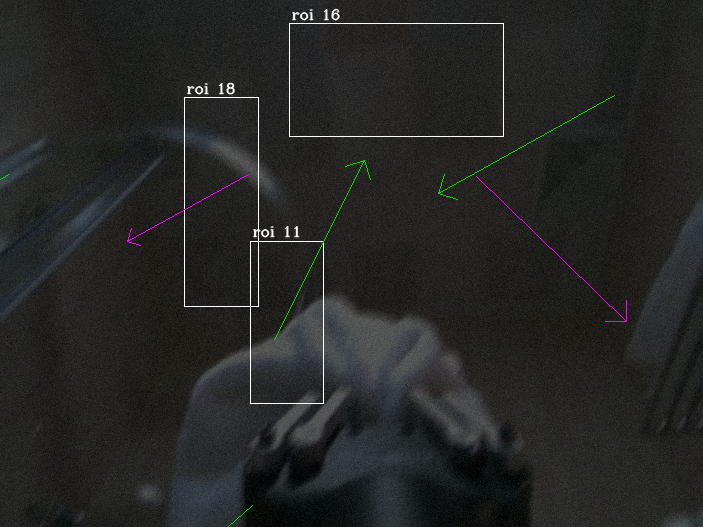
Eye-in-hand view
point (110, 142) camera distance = 3.7 ft
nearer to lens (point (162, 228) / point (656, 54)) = Point (656, 54)
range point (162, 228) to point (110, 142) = 2.1 ft
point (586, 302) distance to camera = 5.4 ft
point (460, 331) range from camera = 5.5 ft
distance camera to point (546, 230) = 5.0 ft
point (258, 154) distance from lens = 4.9 ft
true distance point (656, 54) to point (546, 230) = 1.8 ft
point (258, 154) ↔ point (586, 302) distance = 5.1 ft
